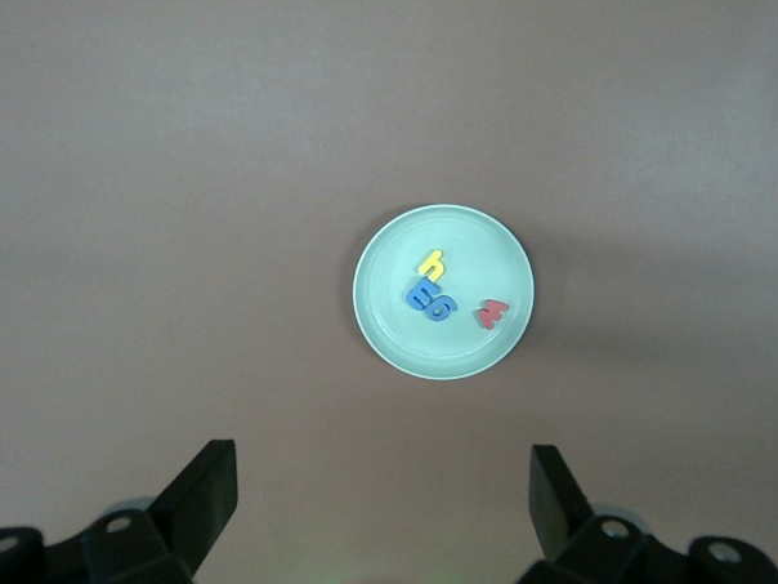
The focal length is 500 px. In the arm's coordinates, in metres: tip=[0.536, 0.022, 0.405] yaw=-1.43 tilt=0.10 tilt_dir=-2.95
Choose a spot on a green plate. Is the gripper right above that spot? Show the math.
Green plate: pixel (443, 351)
Where the gripper would land: (405, 267)
Offset right in the picture ≈ 0.042 m
Offset up in the picture ≈ -0.100 m
Picture right, in the arm's axes = (cos(yaw), sin(yaw)) = (cos(-1.43), sin(-1.43)) = (0.140, -0.990)
Picture up, in the arm's axes = (-sin(yaw), cos(yaw)) = (0.990, 0.140)
Move = offset right × picture right + offset up × picture up = 0.042 × (0.140, -0.990) + (-0.100) × (0.990, 0.140) = (-0.093, -0.056) m
New position = tip + move = (0.536, 0.022) + (-0.093, -0.056) = (0.443, -0.034) m
Distance to move = √((-0.093)² + (-0.056)²) = 0.109 m
Lined up (within 0.02 m)? 0.109 ≥ 0.02, so no
